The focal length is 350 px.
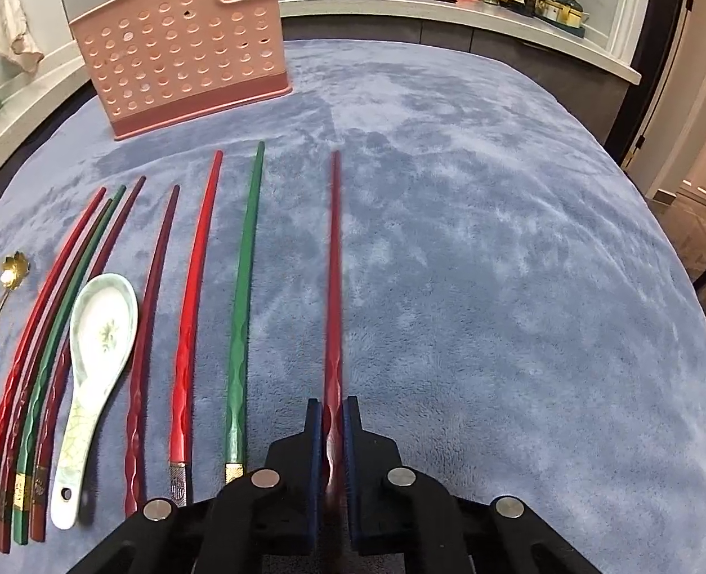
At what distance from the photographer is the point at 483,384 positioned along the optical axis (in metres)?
0.130

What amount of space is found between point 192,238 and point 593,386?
217 millimetres

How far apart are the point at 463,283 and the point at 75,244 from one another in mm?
243

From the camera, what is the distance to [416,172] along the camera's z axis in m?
0.205

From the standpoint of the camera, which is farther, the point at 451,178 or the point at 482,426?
the point at 451,178

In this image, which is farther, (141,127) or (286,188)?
(141,127)

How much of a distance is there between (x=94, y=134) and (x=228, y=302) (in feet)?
1.075

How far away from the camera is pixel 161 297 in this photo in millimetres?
155

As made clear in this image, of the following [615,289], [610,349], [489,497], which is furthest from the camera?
[615,289]

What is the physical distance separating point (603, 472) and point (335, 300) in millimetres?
144

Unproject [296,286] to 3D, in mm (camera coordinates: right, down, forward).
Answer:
(-25, 0, 157)

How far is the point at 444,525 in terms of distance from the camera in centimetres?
5.7

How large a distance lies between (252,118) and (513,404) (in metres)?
0.274

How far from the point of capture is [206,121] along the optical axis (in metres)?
0.266

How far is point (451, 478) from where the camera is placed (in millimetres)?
109

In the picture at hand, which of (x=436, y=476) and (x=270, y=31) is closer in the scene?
(x=436, y=476)

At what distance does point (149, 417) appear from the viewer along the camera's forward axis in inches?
4.73

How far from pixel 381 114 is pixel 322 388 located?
0.214 m

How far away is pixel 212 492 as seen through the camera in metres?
0.105

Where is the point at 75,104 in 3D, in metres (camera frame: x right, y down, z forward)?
(-0.509, -0.368, 0.434)

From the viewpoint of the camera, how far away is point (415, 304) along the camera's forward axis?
151 millimetres

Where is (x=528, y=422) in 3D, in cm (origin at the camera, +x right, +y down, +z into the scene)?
(7.2, 5.2, 12.0)

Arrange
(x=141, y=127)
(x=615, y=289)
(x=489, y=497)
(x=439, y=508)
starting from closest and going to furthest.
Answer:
(x=439, y=508) → (x=489, y=497) → (x=615, y=289) → (x=141, y=127)
